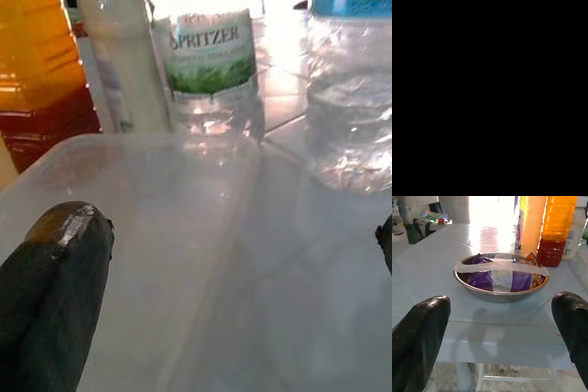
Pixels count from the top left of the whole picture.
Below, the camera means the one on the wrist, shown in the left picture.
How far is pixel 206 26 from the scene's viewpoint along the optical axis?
258 millimetres

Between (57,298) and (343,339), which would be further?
(343,339)

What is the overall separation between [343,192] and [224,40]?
11.6 cm

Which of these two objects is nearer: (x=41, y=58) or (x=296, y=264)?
(x=296, y=264)

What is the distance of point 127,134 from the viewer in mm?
323

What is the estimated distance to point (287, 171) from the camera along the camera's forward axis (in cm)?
26.7

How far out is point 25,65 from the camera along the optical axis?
273 mm

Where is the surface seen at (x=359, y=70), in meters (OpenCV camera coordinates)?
(0.079, -0.061, 0.205)

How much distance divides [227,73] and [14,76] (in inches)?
5.25

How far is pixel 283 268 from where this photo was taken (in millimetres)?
201

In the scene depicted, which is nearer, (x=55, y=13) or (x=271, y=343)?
(x=271, y=343)

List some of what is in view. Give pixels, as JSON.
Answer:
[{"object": "clear container", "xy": [160, 239]}]

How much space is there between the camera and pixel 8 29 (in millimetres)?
260

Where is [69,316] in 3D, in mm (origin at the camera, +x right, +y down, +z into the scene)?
(-21, 20, 71)

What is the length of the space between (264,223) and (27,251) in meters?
0.168

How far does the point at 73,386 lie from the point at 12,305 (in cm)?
2.2

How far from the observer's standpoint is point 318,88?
23.3 cm

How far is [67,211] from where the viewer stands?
3.54 inches
